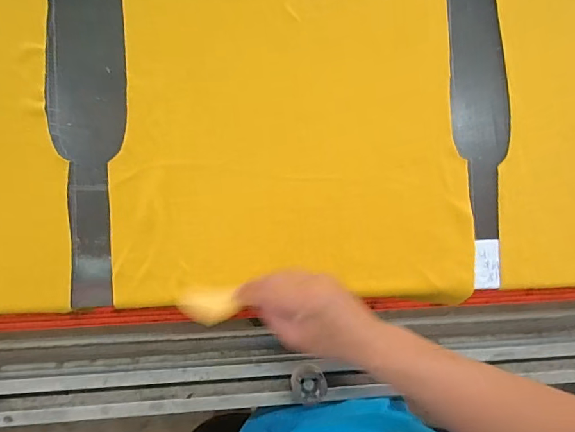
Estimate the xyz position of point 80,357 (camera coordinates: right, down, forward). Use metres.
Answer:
(-0.243, 0.166, 0.469)

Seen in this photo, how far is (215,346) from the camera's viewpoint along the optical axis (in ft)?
1.612

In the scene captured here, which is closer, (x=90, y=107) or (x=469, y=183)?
(x=90, y=107)

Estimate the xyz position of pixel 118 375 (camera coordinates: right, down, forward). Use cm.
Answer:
(-19.0, 18.0, 45.1)

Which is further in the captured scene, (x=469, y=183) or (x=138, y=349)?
(x=469, y=183)

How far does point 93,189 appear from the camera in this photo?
48.2 cm

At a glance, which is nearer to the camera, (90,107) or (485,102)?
(90,107)

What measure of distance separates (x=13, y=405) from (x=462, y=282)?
1.847 feet

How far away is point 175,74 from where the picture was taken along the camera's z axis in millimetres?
498

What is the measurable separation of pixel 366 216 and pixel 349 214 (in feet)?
0.073

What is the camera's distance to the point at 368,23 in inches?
20.81

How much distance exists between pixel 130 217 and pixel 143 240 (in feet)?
0.106

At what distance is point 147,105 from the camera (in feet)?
1.622

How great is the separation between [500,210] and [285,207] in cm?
29.2

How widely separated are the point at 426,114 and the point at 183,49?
0.325m

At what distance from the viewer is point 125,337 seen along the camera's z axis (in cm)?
48.9

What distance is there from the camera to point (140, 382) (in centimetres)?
45.1

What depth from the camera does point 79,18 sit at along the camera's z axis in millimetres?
490

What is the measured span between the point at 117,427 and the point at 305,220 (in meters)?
1.117

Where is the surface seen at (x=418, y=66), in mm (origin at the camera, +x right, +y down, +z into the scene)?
(176, -200, 535)

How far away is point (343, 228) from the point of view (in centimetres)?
51.3
